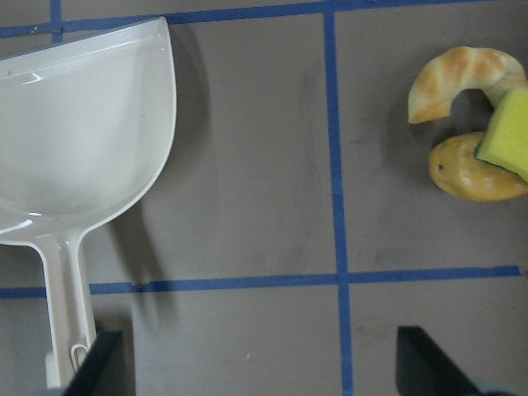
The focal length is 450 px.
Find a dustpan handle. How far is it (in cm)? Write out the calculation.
Position in the image: (70, 311)
Endpoints: (48, 312), (91, 308)
Span in the image = √((91 − 48)² + (312 − 308)²) = 43 px
True span ≈ 3.1 cm
Depth = focal length × true span / span in the image = 450 × 3.1 / 43 = 32.4 cm
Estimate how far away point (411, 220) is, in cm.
39.1
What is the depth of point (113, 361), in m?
0.132
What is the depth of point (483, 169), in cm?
33.2
